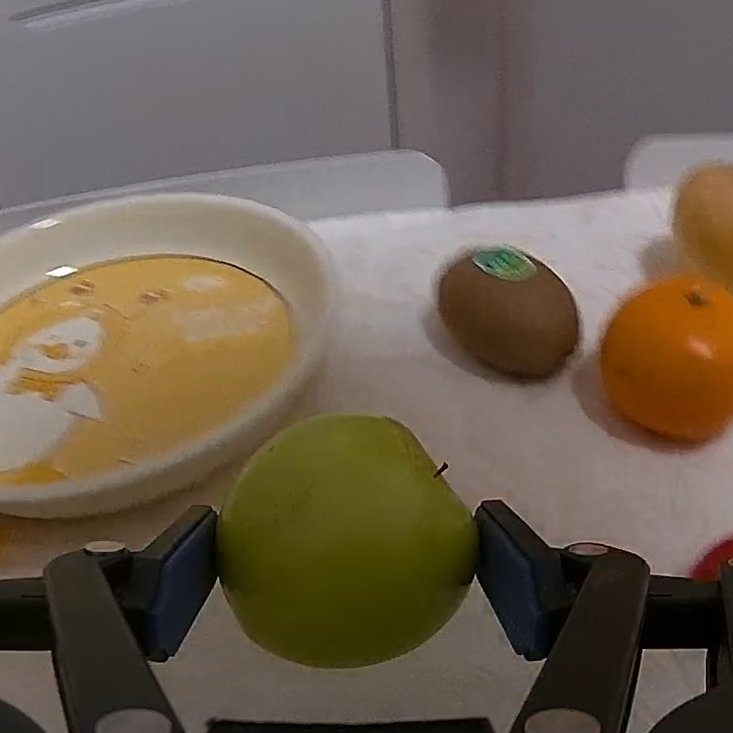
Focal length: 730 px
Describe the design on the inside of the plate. A white cartoon figure on a yellow background
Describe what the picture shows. A gripper holds a green apple above a white-covered surface with a plate, a kiwi, an orange and other items partly in view.
Is the yellow-green apple located at 347,542 small enough across to fit a 1.2 inches opening? (yes/no) No.
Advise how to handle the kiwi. Grip it gently around its sides so the soft fruit doesn't bruise.
